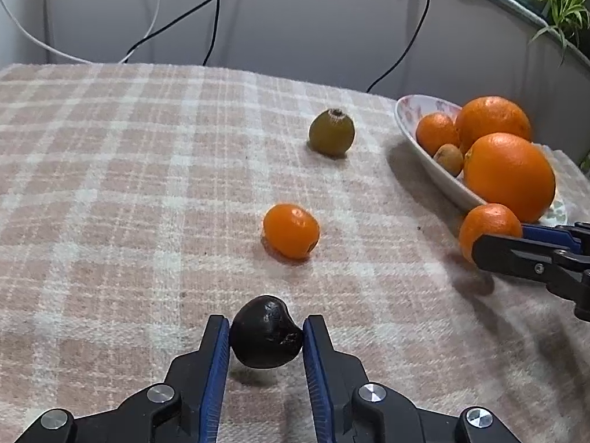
Should a planner that only sees the right half of the picture be able to grasp the plate at 413,106?
a. yes
b. no

a.

If depth is the z coordinate along the optical axis, pointing away from the lens, is the depth of the dark fruit at 265,339 higher than that of the olive-green round fruit at 332,130?
a. no
b. yes

a.

After exchanging the positions of the dark fruit at 265,339 and the tangerine at 290,229, would the camera see the tangerine at 290,229 as the nearer of the two?
a. yes
b. no

a.

For a person standing where the camera is and facing the same way, which hand, left or right, is farther from the plate at 413,106?
a. right
b. left

b.

